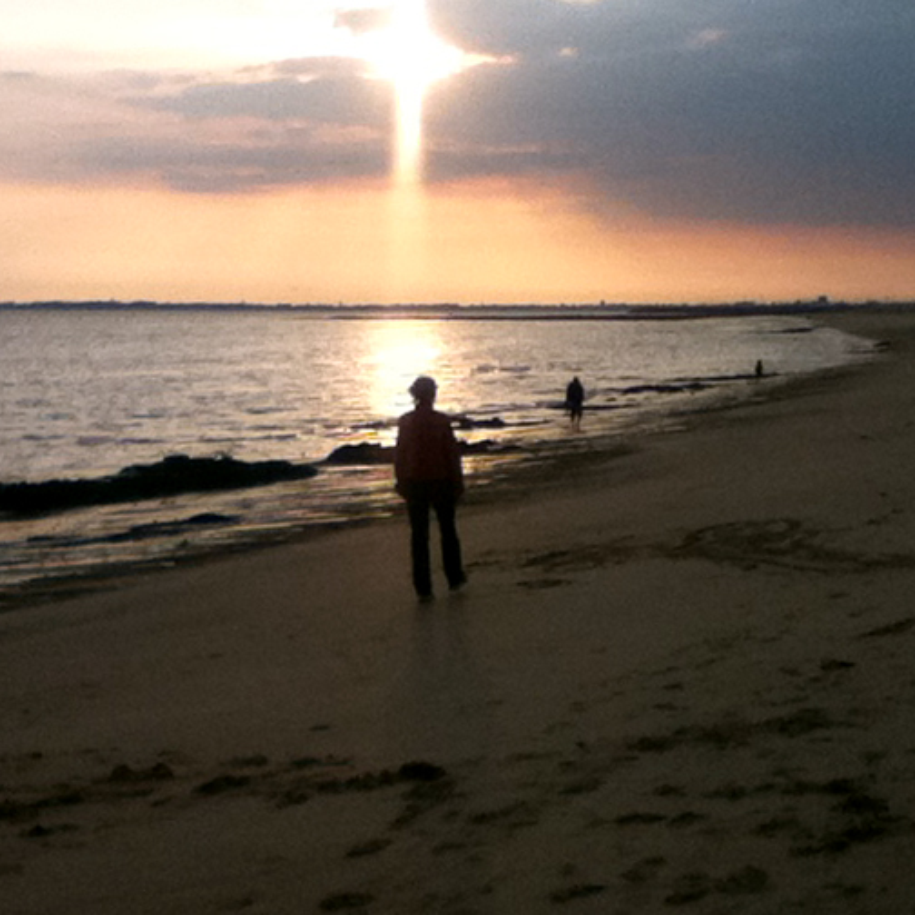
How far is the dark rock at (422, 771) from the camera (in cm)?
603.1
